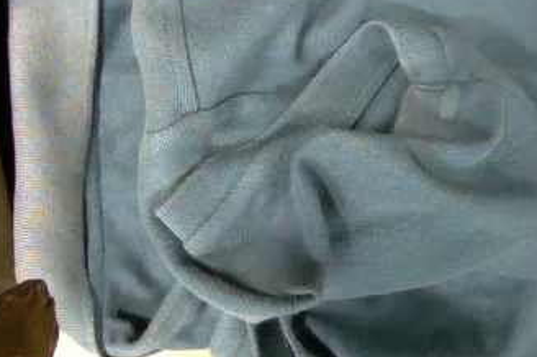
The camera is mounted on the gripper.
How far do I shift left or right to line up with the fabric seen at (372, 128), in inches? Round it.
About 1 in right, I think.
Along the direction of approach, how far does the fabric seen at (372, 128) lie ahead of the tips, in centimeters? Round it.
About 14 cm, forward only.
